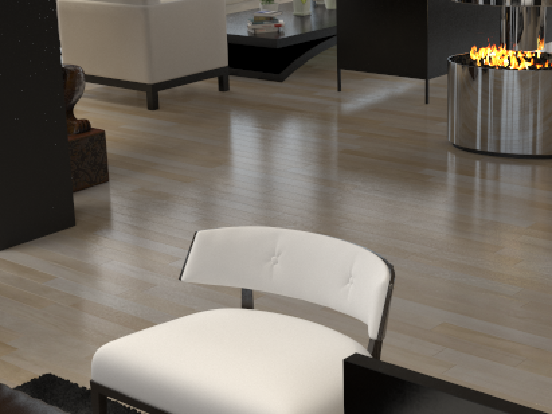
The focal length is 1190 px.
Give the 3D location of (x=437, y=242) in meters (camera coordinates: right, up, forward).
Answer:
(0.76, -0.17, 5.63)

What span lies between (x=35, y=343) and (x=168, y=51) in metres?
4.22

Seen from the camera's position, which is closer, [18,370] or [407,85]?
[18,370]

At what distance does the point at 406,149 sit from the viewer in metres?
7.26

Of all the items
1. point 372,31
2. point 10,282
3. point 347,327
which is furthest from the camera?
point 372,31

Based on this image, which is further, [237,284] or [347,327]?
[347,327]

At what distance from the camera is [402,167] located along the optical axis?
6.89 m

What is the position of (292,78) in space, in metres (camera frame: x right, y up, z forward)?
(0.13, 1.02, 9.46)

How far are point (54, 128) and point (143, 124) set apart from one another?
232 cm

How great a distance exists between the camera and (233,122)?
8083mm

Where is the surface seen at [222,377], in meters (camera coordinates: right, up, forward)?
(-0.15, -0.47, 3.30)

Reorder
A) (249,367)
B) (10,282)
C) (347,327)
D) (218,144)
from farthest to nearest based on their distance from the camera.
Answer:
(218,144) > (10,282) > (347,327) > (249,367)

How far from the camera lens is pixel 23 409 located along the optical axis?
309cm

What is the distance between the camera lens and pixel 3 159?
18.5 ft

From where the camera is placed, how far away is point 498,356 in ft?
14.5

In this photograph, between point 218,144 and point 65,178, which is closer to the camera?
point 65,178

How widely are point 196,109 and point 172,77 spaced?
32 cm

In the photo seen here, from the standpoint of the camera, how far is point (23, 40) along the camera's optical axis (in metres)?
5.60

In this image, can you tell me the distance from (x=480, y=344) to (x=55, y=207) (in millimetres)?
2408

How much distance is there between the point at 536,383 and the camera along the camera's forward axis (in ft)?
13.7

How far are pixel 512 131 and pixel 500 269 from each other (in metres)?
1.85

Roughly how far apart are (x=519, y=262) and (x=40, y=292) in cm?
213

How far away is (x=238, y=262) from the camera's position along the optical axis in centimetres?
381
